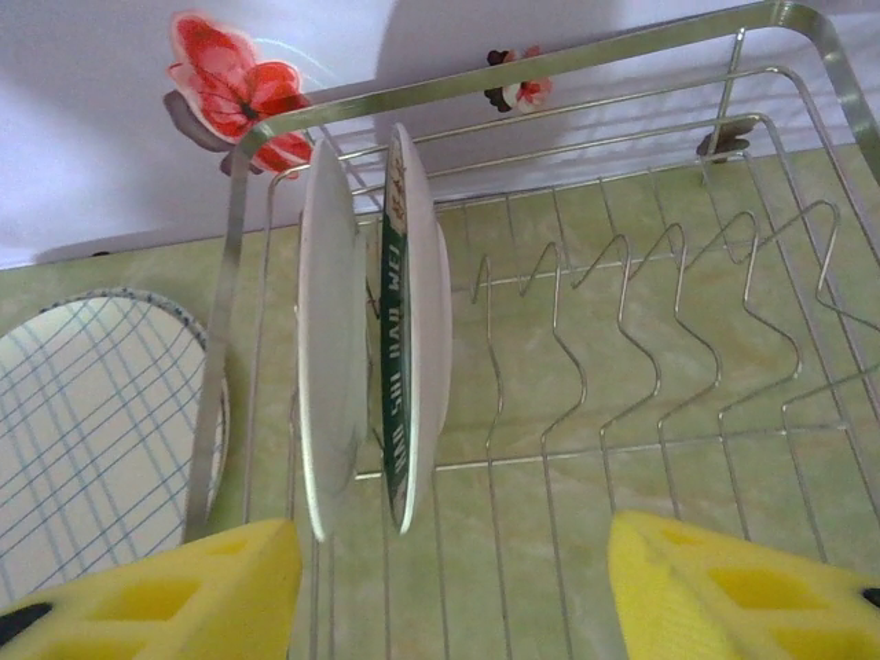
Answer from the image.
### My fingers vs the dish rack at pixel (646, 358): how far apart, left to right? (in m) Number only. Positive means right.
0.119

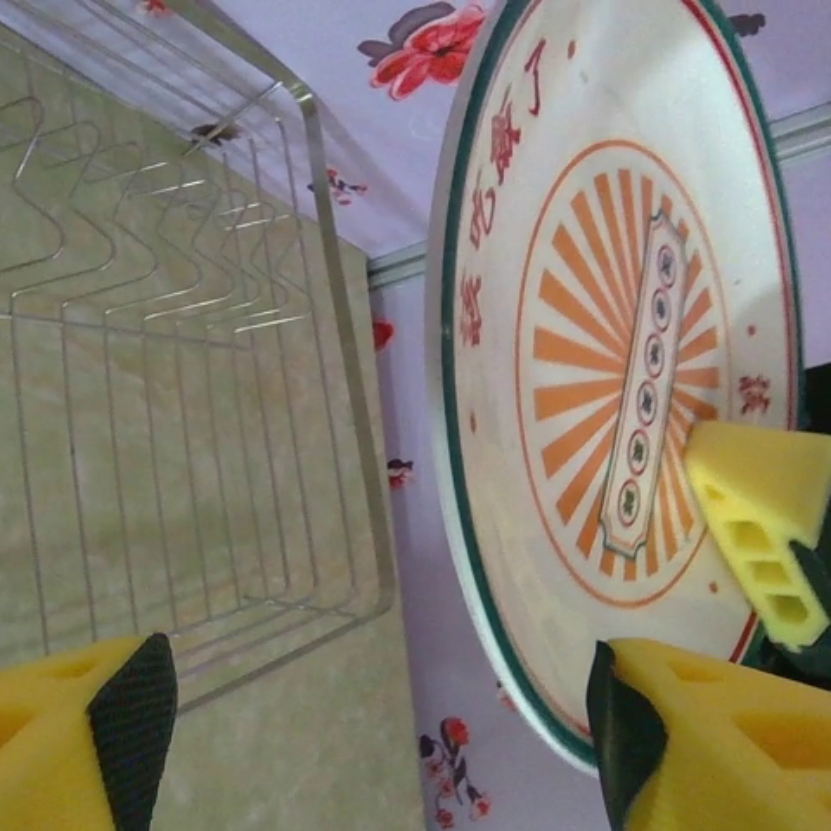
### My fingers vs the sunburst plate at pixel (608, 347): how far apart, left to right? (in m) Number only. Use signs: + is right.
0.052

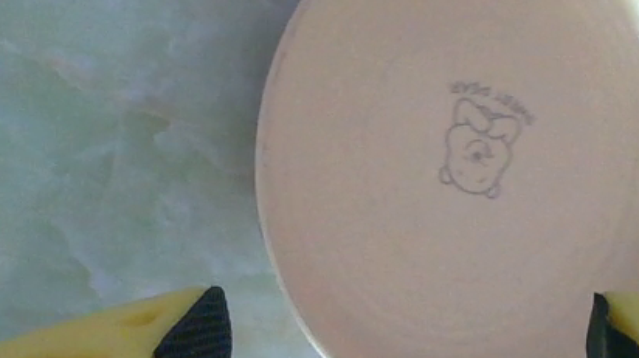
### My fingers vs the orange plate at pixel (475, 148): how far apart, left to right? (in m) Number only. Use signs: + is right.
0.027

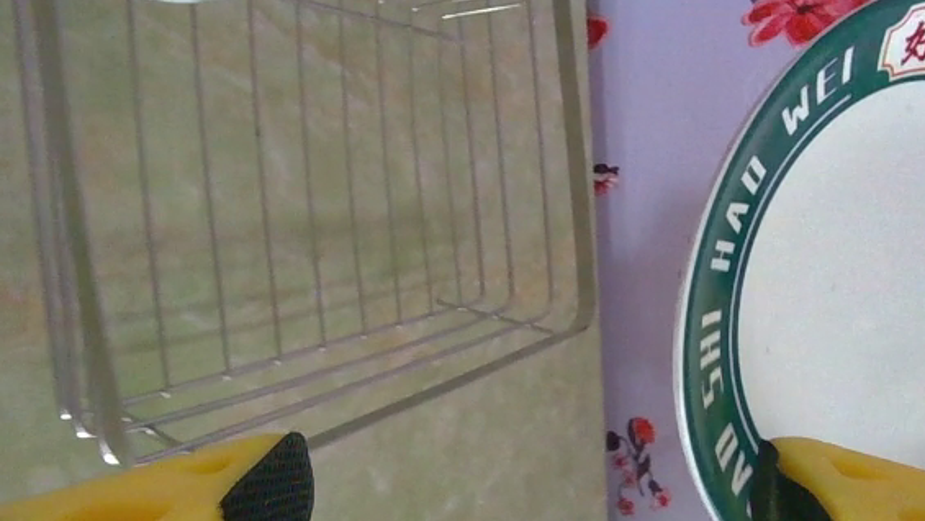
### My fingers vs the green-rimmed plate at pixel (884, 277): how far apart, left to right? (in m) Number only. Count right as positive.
0.108

